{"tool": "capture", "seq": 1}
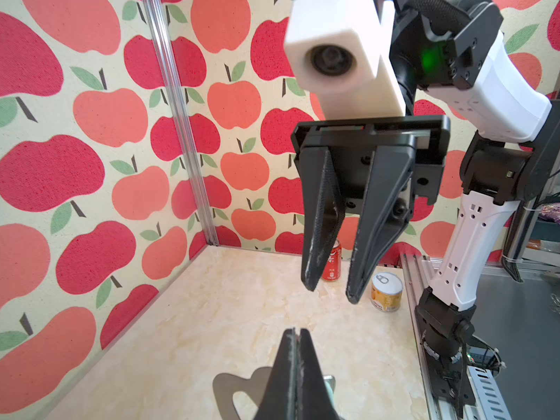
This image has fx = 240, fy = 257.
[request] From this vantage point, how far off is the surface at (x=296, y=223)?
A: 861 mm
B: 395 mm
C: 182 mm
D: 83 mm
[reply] A
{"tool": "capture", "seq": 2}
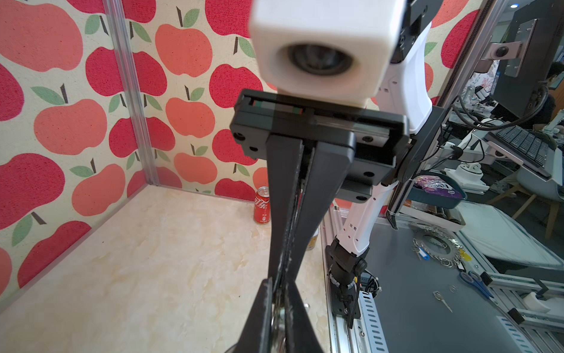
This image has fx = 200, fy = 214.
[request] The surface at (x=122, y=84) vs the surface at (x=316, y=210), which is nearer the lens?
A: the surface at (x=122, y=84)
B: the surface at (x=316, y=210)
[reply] B
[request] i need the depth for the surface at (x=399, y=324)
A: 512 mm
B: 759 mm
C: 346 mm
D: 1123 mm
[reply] A
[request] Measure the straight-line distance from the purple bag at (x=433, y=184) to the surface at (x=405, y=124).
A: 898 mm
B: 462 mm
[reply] A
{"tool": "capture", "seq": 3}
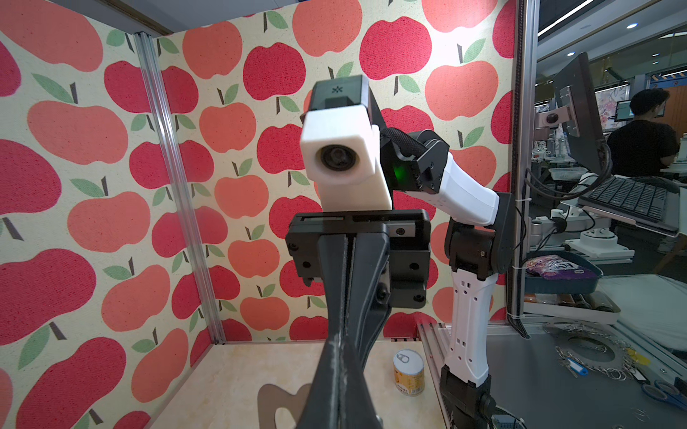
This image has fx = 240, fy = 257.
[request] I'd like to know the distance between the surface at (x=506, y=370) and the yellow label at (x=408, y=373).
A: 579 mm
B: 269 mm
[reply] B
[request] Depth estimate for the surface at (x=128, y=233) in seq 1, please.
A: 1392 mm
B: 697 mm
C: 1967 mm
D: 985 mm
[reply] B
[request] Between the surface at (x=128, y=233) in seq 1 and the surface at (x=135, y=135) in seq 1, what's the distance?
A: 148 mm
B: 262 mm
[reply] B
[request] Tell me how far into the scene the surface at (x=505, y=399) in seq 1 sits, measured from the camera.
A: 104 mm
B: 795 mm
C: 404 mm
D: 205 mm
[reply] C
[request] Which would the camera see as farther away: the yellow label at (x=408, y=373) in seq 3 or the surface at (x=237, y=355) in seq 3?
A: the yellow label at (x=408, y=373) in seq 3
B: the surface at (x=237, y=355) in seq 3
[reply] B
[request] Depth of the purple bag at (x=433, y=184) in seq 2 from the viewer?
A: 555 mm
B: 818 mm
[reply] B
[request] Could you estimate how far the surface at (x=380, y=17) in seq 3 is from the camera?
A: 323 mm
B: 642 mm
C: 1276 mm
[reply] B
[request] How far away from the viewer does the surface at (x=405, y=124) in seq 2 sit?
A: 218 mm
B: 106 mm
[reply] B
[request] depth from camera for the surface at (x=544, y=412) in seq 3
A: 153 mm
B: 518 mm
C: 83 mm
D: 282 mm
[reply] B
